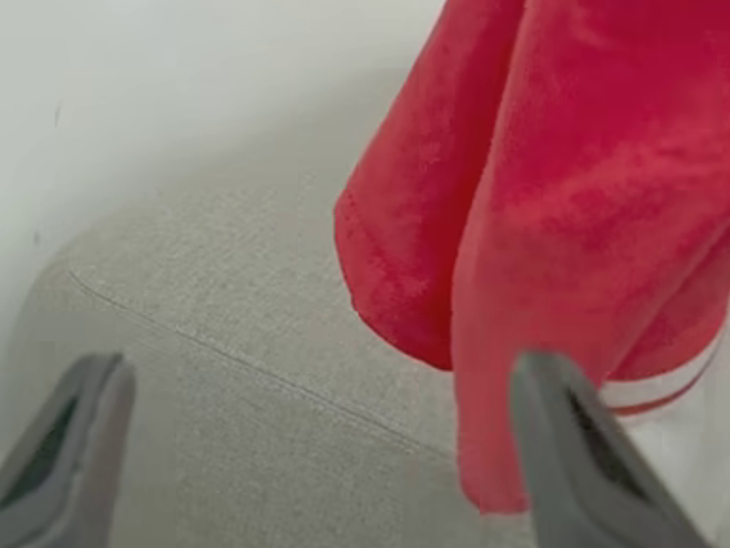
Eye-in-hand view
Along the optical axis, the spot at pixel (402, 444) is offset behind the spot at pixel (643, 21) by 27.7 cm.
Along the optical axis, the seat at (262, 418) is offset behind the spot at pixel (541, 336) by 28.4 cm.
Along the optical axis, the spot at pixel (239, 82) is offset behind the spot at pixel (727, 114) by 72.0 cm.
